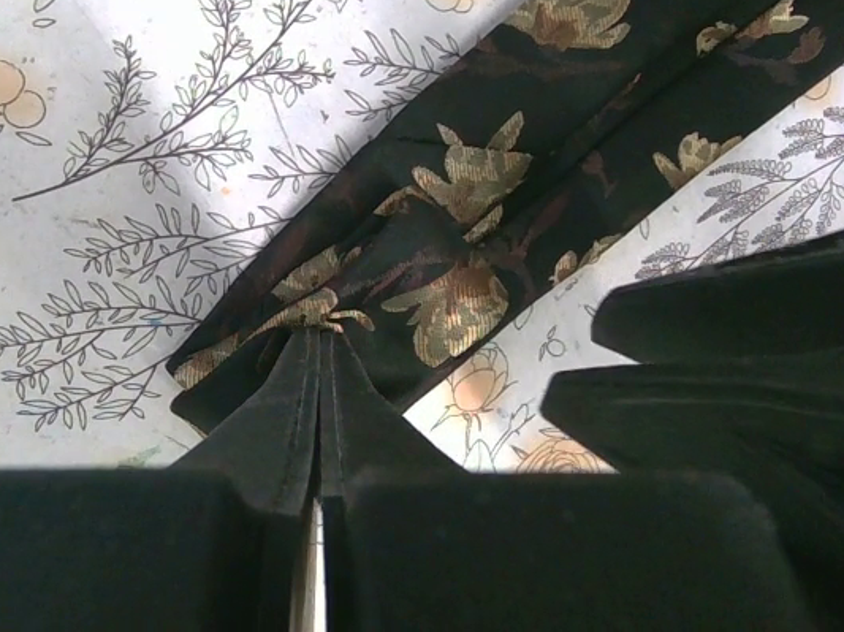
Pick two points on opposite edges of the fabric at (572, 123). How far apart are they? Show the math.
Actual span ≈ 6.2 cm
Endpoints: (499, 27), (642, 215)
Span in pixels = √((642 - 499)² + (215 - 27)²) = 236 px
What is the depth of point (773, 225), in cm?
19.8
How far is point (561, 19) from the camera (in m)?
0.162
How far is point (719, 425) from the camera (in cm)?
10.5
